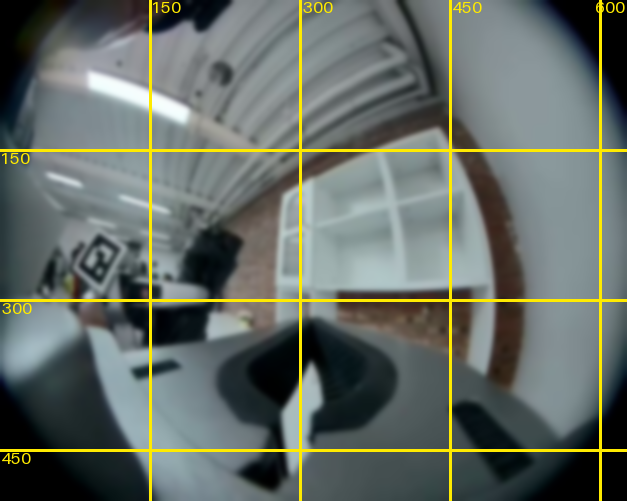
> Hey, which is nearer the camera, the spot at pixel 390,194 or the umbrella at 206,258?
the umbrella at 206,258
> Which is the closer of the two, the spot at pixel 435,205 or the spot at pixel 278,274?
the spot at pixel 435,205
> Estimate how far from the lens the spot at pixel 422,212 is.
approx. 21.9 inches
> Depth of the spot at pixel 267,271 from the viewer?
approx. 61.1 inches
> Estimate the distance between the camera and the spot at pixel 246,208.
approx. 91.3 inches
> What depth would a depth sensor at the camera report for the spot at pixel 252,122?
approx. 51.3 inches
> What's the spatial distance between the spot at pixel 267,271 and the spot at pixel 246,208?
approx. 53.4 inches
